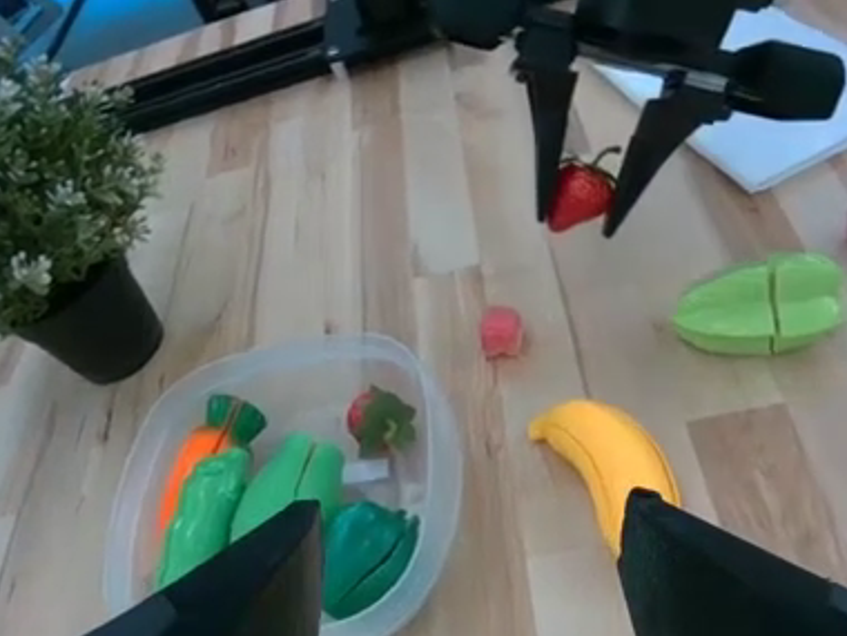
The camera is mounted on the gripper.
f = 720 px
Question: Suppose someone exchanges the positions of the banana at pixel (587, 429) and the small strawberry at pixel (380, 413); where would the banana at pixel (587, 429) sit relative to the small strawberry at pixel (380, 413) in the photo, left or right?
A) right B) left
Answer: B

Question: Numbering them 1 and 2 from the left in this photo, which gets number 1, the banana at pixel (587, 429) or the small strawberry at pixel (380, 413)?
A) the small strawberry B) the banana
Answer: A

